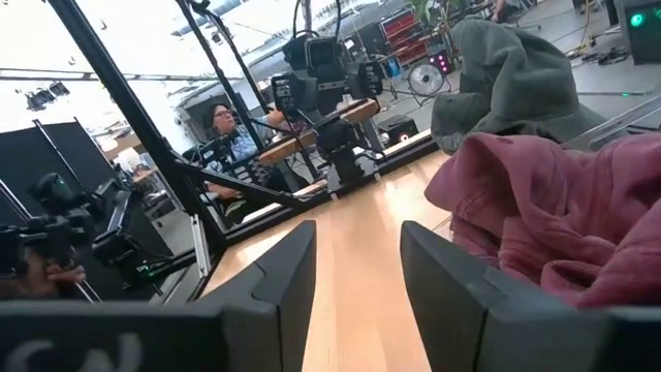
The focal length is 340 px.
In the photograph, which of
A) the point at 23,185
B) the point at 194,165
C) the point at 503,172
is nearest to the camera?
the point at 503,172

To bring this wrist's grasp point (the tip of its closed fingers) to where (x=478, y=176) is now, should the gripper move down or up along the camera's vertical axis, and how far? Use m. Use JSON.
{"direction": "up", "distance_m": 0.023}

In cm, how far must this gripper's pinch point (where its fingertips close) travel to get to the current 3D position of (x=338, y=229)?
51.8

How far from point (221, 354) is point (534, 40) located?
0.41 m

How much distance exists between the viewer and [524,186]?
162 mm

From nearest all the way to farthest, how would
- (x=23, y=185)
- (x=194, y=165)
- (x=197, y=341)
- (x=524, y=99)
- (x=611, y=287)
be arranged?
1. (x=197, y=341)
2. (x=611, y=287)
3. (x=524, y=99)
4. (x=194, y=165)
5. (x=23, y=185)

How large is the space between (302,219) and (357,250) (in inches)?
11.11

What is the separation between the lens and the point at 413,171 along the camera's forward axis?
709 mm

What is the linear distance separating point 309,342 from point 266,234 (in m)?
0.45

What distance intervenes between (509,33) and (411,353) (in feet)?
1.05

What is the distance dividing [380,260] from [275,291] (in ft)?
1.35

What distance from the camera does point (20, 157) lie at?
98.91 inches

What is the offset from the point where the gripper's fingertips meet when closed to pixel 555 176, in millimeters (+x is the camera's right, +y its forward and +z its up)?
(109, 66, 23)

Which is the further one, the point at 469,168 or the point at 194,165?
the point at 194,165

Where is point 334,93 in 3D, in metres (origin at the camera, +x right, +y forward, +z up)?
(0.009, 0.577, 0.157)

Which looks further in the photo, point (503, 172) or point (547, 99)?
point (547, 99)

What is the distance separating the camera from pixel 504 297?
6.0 cm

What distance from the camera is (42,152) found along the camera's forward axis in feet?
8.88

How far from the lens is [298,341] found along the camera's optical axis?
0.08 m

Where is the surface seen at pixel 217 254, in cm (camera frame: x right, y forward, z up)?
(-27.1, 81.7, -16.9)

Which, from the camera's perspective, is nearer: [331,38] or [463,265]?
[463,265]

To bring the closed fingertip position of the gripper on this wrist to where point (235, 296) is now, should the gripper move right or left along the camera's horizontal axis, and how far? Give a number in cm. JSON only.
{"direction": "left", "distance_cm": 2.7}

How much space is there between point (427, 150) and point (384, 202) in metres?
0.21

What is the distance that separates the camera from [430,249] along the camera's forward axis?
85mm

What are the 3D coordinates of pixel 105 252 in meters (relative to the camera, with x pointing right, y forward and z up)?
(-0.549, 0.821, -0.166)

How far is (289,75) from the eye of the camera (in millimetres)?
534

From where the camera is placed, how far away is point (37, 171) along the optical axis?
2.59m
